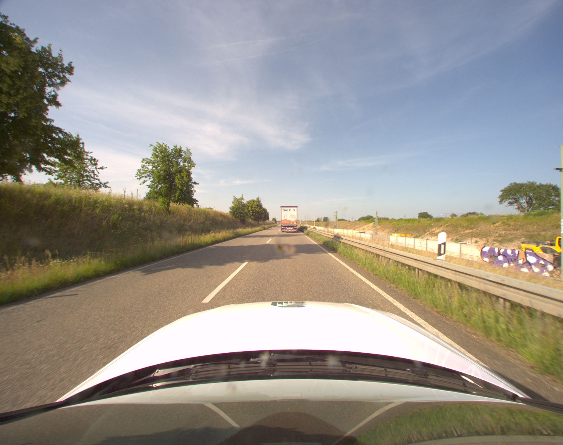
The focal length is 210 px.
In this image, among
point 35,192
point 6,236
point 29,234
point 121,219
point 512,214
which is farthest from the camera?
point 512,214

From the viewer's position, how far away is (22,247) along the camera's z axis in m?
7.51

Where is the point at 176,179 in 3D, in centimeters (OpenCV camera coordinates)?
(-974, -371, 1882)

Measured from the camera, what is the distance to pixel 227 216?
4225cm

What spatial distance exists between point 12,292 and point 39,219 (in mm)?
7554

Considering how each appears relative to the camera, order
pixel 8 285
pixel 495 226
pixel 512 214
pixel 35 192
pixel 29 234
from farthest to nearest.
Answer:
pixel 512 214, pixel 495 226, pixel 35 192, pixel 29 234, pixel 8 285

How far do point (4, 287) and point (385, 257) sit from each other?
30.2ft

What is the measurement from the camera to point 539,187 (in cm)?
6592

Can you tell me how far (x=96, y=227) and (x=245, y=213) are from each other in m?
38.7

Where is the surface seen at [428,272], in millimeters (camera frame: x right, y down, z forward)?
(3282, 1173, 4849)

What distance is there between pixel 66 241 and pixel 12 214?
2040 mm

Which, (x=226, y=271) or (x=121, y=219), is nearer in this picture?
(x=226, y=271)

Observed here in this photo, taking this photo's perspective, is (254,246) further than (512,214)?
No

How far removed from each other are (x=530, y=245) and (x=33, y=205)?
3328cm

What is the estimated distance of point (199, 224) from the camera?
936 inches

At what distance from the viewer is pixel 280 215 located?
3146 centimetres

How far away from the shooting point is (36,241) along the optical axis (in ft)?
26.2

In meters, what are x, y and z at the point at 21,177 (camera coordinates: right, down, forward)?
(-9.56, -1.56, 7.62)

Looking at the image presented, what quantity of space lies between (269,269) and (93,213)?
1202cm

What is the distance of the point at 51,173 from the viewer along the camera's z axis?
9.86m

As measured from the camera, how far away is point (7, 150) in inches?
284

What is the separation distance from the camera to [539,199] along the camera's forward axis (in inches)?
2459
